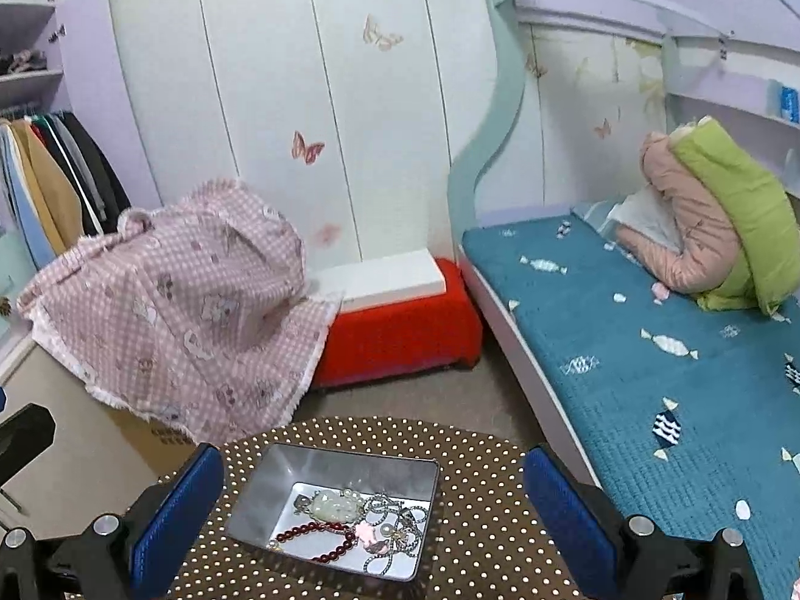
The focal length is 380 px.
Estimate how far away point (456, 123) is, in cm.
120.6
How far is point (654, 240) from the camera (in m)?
0.95
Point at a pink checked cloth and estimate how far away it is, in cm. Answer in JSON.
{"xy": [182, 317], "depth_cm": 77.9}
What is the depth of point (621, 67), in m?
1.00
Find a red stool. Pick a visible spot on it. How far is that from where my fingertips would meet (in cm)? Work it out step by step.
Where the fingertips would meet: at (376, 445), depth: about 12.9 cm
Red stool: at (422, 334), depth: about 130.4 cm
Forward = object depth - fingertip depth = 130.4 - 12.9 = 117.5 cm
Right of the fingertips: about 16.9 cm
Down from the fingertips: about -6.3 cm
Total distance = sqrt(forward^2 + right^2 + down^2) = sqrt(117.5^2 + 16.9^2 + (-6.3)^2) = 118.9 cm
